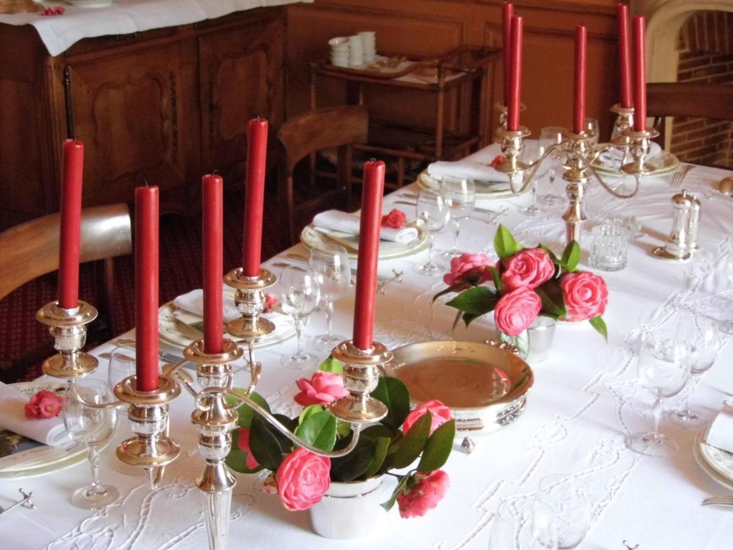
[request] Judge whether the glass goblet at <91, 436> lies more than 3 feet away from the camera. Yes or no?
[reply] yes
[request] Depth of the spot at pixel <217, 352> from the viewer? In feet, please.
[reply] 5.3 feet
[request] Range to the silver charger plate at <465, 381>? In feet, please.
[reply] 7.3 feet
